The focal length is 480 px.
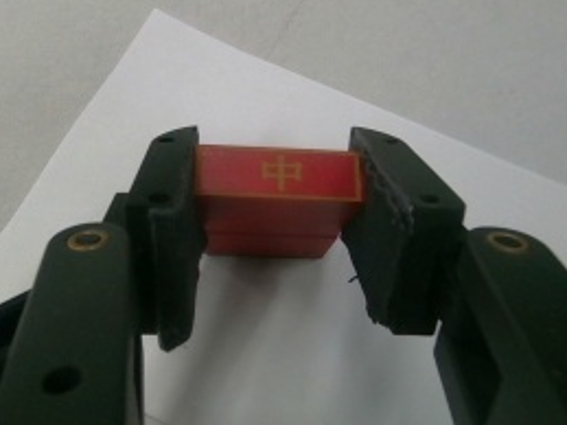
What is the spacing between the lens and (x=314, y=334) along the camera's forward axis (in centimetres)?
12.2

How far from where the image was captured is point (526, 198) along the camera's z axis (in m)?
0.14

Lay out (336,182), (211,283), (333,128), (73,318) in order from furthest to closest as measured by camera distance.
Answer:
1. (333,128)
2. (211,283)
3. (336,182)
4. (73,318)

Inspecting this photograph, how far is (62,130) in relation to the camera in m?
0.13

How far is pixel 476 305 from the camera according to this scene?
0.07m

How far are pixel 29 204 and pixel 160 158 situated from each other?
5.4 centimetres

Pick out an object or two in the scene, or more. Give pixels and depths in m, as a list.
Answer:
- red stamp (274,193): 0.099 m
- white paper sheet (292,369): 0.119 m

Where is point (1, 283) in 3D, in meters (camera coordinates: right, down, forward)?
(-0.073, 0.018, 0.116)

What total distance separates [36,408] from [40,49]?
0.427 ft

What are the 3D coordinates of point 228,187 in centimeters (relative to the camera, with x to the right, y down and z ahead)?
(-1.2, -0.5, 9.8)

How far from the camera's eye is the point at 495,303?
0.07m

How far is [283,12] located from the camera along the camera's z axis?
0.520 ft

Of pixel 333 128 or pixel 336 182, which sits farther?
pixel 333 128

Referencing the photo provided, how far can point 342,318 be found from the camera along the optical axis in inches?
4.91

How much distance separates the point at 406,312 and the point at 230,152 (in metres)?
0.05

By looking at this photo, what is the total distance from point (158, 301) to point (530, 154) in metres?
0.12

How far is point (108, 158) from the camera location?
0.13m

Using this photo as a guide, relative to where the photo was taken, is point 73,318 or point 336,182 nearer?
point 73,318
